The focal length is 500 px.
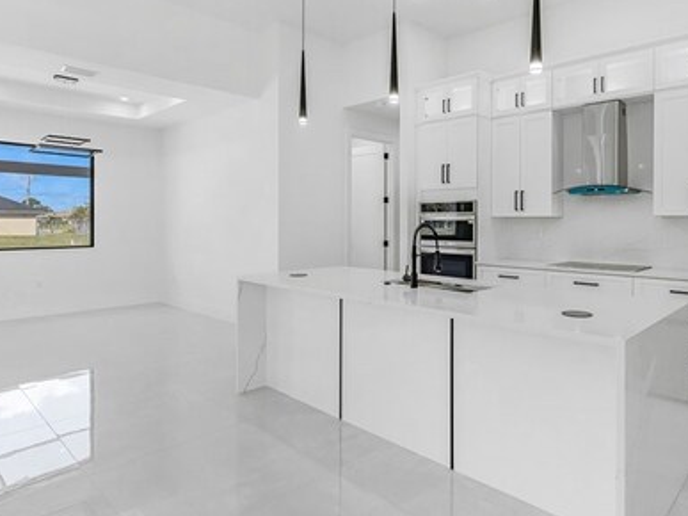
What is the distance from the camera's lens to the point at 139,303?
8.19 metres

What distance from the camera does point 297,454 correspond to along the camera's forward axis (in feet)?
9.41

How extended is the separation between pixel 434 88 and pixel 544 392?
12.6 feet

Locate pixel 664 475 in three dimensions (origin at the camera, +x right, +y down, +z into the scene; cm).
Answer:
(138, 93, 208)

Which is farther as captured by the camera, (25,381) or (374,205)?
(374,205)

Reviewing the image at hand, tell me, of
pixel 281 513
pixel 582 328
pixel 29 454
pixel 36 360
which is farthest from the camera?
pixel 36 360

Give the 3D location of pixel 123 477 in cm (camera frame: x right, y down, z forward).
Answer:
(-108, 108, 272)

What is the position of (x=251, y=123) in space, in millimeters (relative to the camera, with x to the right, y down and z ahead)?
(-1062, -1610, 6047)

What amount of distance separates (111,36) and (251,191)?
211 cm

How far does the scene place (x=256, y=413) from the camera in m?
3.49

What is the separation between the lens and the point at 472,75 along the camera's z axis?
4.82m

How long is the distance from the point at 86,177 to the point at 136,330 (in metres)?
2.78

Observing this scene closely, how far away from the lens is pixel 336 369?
3.35m

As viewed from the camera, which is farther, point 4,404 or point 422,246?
point 422,246

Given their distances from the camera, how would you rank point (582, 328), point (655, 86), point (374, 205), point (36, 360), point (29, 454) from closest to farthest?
point (582, 328) → point (29, 454) → point (655, 86) → point (36, 360) → point (374, 205)

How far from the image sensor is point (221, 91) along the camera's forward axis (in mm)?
5514

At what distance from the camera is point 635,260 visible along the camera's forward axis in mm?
4267

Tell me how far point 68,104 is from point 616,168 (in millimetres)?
6682

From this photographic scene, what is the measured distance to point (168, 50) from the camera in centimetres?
507

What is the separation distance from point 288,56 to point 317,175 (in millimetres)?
1340

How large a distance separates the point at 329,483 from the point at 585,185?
323 cm

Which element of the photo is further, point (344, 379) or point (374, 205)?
point (374, 205)

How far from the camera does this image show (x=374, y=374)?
3058 mm
